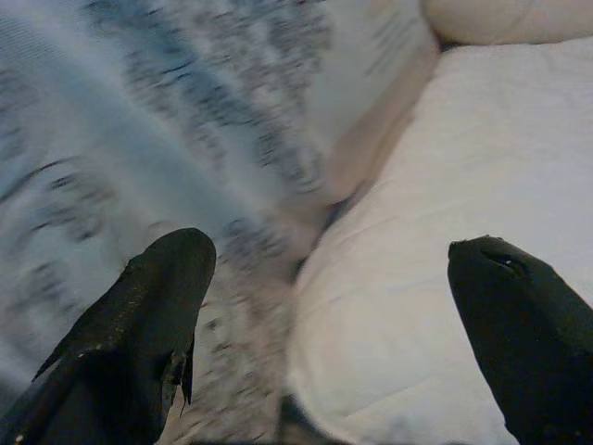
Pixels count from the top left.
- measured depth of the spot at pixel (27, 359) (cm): 18.4
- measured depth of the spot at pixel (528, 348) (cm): 7.0
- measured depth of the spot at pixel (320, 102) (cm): 48.3
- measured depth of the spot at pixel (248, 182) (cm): 35.3
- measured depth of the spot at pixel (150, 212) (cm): 25.3
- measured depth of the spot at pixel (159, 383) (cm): 7.1
